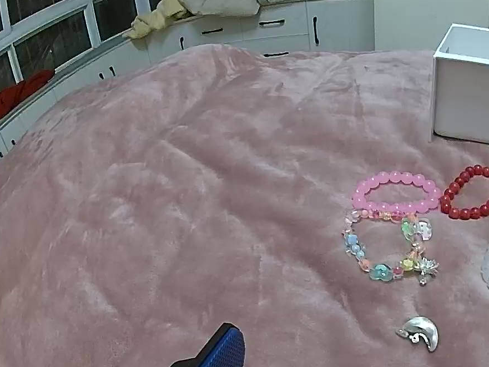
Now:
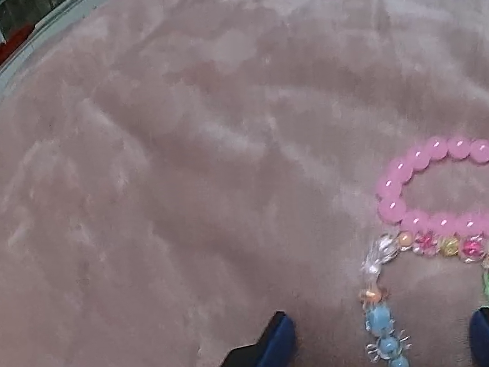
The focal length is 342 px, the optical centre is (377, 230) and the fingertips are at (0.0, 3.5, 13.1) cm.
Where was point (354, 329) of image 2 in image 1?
[339, 244]
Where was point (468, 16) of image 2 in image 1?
[411, 104]
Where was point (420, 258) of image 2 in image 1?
[371, 221]
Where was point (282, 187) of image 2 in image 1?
[305, 192]
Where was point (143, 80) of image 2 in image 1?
[209, 134]
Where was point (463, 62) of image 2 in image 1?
[403, 132]
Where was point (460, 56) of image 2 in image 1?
[402, 129]
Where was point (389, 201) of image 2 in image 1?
[357, 198]
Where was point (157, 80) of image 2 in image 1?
[219, 135]
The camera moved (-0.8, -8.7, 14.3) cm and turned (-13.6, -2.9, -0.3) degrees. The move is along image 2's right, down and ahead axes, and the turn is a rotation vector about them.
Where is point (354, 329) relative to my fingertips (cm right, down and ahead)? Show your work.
Match in image 1: (339, 244)
Lens distortion: small
With the camera's turn undone = (339, 244) rotated by (13.6, 2.9, 0.3) degrees = (356, 162)
Shift in y = 162 − 329 = -167 px
Pixels from centre = 162 − 230 = -68 px
Depth = (focal length × move down − pixels from centre × move ahead) / shift = (342 × (-8.7) − (-68) × 14.3) / (-167) = (-2975.4 − (-972.4)) / (-167) = -2003 / (-167) = 12.0 cm
Right of the camera = (x − centre x) × depth / focal length = (354 − 377) × 12.0 / 342 = -0.8 cm
Down from the camera = (y − centre y) × depth / focal length = (329 − 230) × 12.0 / 342 = 3.5 cm
From the fingertips = (right, down, depth) − fingertips = (-0.8, 3.5, 12.0) − (0.0, 3.5, 13.1) = (-0.8, 0.0, -1.1) cm
Would closing now pinch that exact spot? yes
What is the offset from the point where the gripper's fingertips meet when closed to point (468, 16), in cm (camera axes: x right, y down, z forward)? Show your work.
Match in image 1: (411, 104)
Lens distortion: too large to triangulate
Depth by eye ≈ 22.9 cm
Right of the camera ≈ 7.3 cm
Down from the camera ≈ -17.1 cm
From the fingertips = (right, down, depth) − fingertips = (7.3, -17.1, 22.9) − (0.0, 3.5, 13.1) = (7.3, -20.6, 9.8) cm
Would closing now pinch that exact spot? no
